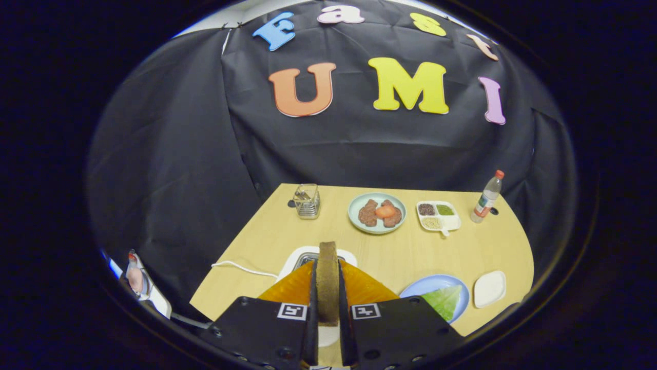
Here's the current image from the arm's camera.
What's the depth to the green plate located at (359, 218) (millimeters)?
about 541 mm

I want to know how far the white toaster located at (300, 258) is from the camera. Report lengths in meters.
about 0.257 m

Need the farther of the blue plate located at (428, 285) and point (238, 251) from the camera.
point (238, 251)

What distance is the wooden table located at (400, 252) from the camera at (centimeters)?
about 41.1 cm

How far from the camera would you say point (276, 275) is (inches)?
about 14.4 in

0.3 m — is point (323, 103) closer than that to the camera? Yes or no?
no

